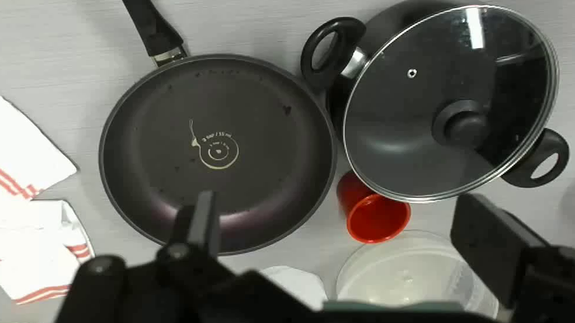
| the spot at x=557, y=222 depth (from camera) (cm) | 78.6 |
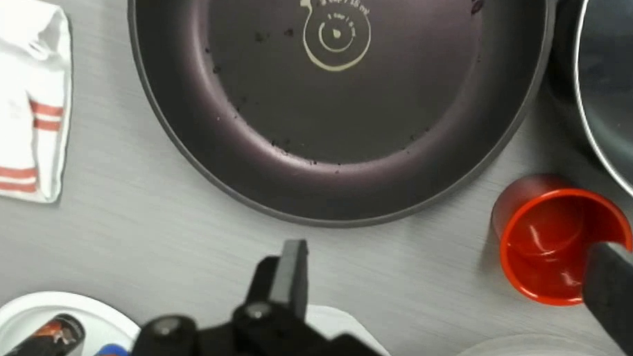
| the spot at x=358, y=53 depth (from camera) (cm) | 44.5 |
